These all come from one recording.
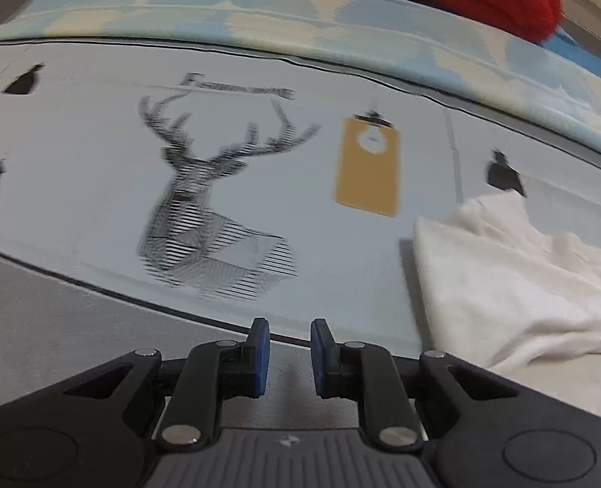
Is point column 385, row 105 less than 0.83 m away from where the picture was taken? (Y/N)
Y

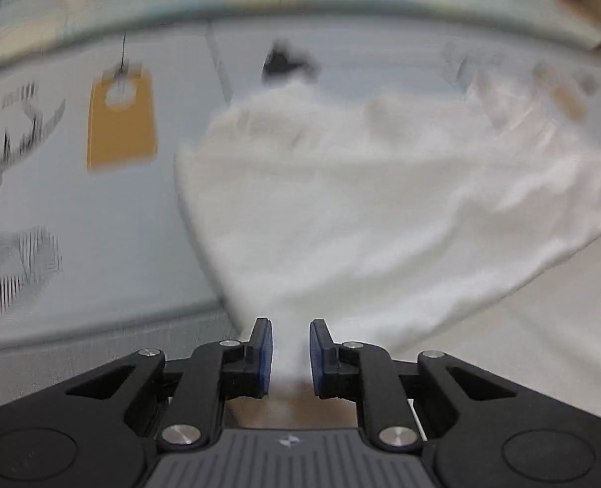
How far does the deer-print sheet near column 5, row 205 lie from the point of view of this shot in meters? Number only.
0.219

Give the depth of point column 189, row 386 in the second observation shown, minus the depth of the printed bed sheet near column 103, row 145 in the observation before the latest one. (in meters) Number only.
-0.244

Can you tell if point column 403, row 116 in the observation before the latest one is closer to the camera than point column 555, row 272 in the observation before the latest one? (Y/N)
N

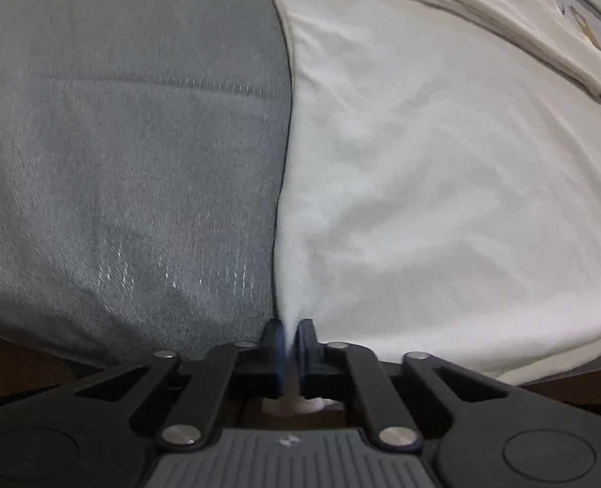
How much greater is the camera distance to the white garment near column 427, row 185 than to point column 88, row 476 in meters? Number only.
0.162

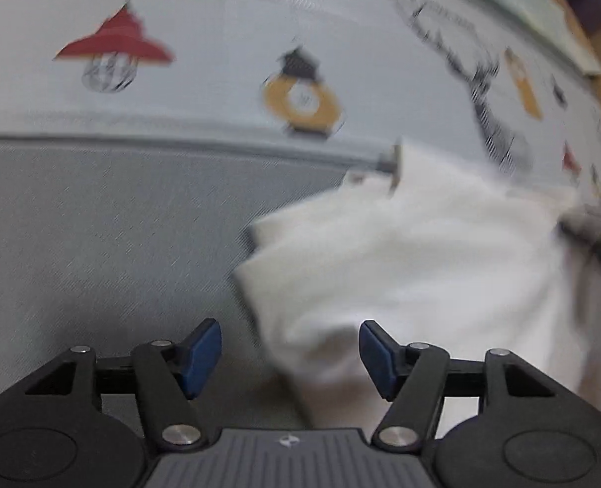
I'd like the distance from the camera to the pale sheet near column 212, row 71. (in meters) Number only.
0.235

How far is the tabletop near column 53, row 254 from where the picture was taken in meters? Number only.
0.168

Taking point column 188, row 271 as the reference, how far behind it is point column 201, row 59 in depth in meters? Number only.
0.033

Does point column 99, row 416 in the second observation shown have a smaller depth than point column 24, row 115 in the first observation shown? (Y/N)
Y

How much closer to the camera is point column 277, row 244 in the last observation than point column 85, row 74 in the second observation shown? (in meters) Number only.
0.093

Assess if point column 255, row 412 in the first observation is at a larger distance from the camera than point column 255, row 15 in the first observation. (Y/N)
N

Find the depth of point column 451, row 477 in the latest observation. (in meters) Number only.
0.048

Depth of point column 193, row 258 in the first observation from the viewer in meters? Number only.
0.280

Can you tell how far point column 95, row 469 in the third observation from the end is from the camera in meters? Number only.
0.046

